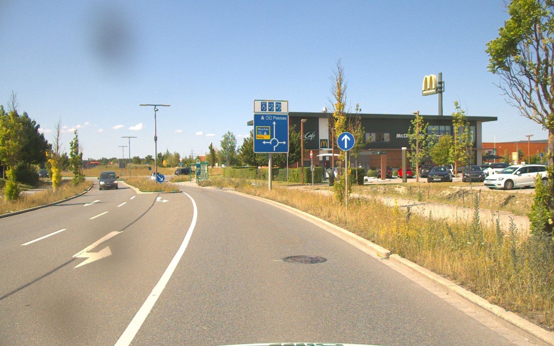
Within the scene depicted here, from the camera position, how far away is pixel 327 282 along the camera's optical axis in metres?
6.48

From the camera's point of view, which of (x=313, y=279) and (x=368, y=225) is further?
(x=368, y=225)

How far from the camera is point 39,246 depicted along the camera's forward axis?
10012mm

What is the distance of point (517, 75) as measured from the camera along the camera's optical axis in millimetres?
6398

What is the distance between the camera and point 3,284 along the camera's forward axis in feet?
20.9

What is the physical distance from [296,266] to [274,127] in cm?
2547

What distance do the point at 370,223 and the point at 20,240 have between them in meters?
8.52

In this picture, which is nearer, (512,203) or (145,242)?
(145,242)

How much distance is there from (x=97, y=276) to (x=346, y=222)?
290 inches

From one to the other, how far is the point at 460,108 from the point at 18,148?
74.8 ft

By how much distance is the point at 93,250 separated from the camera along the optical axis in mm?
9207

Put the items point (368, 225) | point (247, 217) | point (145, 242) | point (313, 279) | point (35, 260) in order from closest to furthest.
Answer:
point (313, 279) < point (35, 260) < point (145, 242) < point (368, 225) < point (247, 217)

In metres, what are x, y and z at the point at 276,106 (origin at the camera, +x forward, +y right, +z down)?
(32.59, -0.38, -4.25)

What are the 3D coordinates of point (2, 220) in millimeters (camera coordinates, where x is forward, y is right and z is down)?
(17047, -10224, 1741)

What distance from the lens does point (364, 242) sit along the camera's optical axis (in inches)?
387

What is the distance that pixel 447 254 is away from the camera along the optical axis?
6.68 m

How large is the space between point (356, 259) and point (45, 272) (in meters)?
5.03

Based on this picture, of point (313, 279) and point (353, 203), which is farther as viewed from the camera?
point (353, 203)

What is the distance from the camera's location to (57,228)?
13.4 meters

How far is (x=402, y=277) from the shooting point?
22.1 ft

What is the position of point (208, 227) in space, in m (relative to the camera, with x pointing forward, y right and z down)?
(12.92, -2.02, 1.52)

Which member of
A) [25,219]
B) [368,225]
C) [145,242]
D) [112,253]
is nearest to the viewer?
[112,253]

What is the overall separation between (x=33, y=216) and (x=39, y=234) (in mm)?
6907
